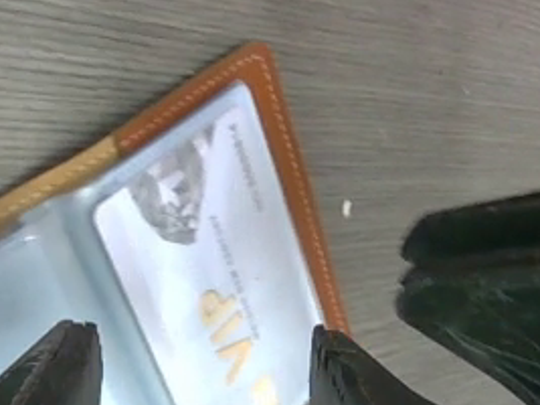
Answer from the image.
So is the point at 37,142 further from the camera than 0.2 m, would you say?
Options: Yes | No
No
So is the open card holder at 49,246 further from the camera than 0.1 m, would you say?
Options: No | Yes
Yes
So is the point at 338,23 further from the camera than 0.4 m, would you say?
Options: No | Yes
No
